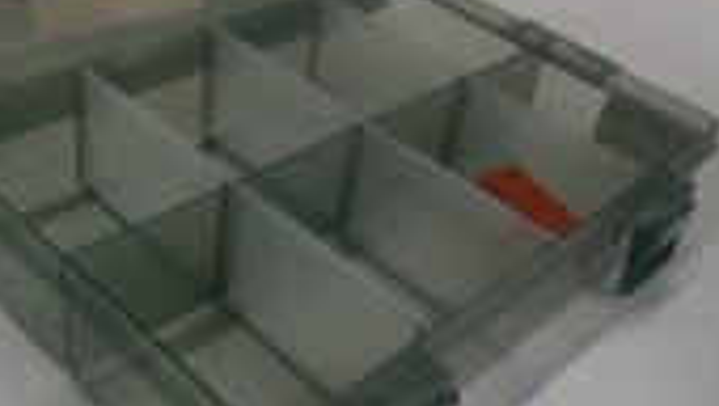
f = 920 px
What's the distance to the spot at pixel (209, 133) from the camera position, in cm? roughly 30.5 cm
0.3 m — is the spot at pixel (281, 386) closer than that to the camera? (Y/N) Y
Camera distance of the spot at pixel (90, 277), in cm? roughly 20.1 cm
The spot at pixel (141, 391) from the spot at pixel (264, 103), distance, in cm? roughly 11.3 cm
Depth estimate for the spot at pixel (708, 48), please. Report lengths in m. roughly 0.438 m
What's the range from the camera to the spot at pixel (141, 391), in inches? roughly 7.6 in
